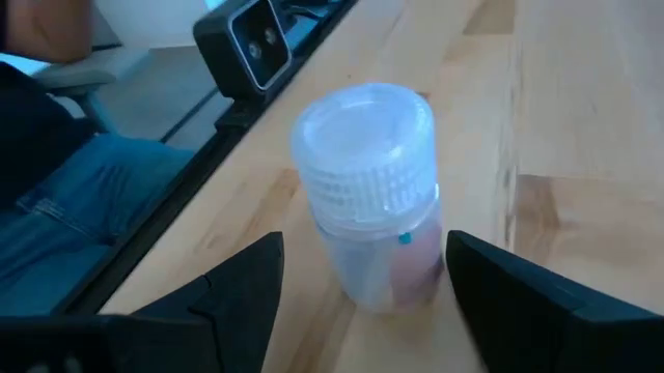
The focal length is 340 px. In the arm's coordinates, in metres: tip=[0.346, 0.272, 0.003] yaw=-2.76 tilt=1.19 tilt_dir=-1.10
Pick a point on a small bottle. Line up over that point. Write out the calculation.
Small bottle: at (365, 197)
Where the gripper would land: (370, 245)
Offset right in the image ≈ 0.004 m
Offset up in the image ≈ -0.018 m (as if seen from straight overhead; perspective puts the point's pixel above the landing spot)
Image right, in the arm's axes = (cos(yaw), sin(yaw)) = (cos(-2.76), sin(-2.76)) = (-0.928, -0.372)
Image up, in the arm's axes = (-sin(yaw), cos(yaw)) = (0.372, -0.928)
Move = offset right · image right + offset up · image up = 0.004 · (-0.928, -0.372) + (-0.018) · (0.372, -0.928) = (-0.010, 0.015) m
New position = tip + move = (0.346, 0.272) + (-0.010, 0.015) = (0.336, 0.287) m
Distance to move = √((-0.010)² + 0.015²) = 0.018 m
Lined up to begin with (within 0.02 m)? 0.018 < 0.02, so yes
